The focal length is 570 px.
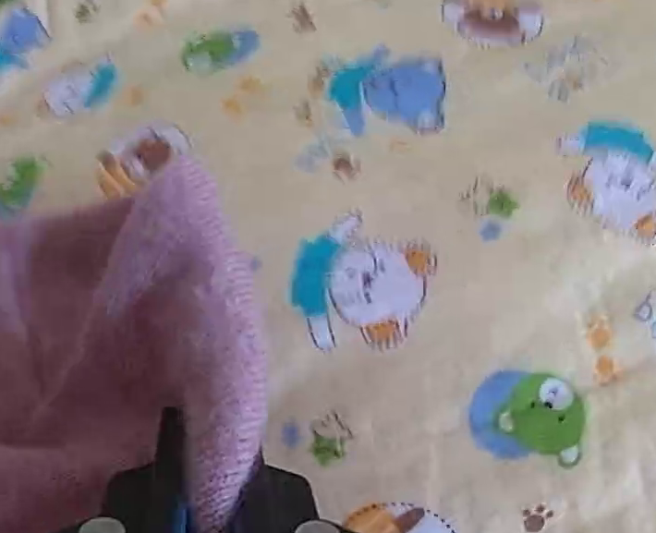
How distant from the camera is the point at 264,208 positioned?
0.153 m

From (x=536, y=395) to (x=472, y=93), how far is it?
8.3 centimetres

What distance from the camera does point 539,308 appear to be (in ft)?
0.443

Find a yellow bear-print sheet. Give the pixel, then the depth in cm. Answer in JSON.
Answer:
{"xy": [578, 221], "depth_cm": 13.9}

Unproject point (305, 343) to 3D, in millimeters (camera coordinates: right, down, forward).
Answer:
(-5, 19, 141)

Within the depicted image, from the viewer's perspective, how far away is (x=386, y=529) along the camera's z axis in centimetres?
12.7

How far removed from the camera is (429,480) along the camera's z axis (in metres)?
0.129

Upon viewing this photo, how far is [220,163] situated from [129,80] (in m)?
0.055

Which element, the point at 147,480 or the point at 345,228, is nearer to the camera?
the point at 147,480

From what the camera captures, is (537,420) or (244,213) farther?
(244,213)

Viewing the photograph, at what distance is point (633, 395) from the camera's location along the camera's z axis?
12.5 centimetres

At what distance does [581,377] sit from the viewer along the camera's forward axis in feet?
0.423

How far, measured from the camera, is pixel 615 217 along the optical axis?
138mm

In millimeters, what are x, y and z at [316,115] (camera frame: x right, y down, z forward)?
(-2, -43, 161)

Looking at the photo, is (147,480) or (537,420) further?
(537,420)

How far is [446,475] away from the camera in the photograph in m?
0.128

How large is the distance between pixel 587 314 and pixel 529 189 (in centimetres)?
3.5

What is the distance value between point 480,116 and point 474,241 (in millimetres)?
37
